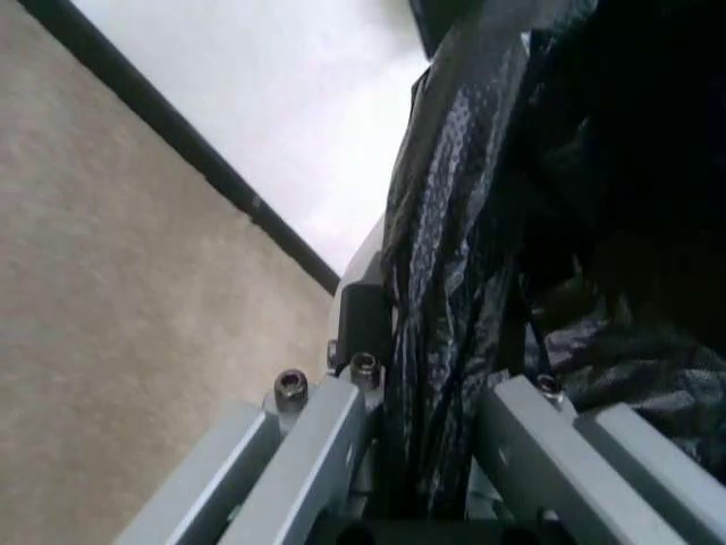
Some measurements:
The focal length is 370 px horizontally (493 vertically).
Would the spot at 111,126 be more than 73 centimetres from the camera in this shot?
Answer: No
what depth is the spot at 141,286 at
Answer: Around 50.9 centimetres
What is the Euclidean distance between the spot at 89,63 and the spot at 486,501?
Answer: Around 60.4 centimetres
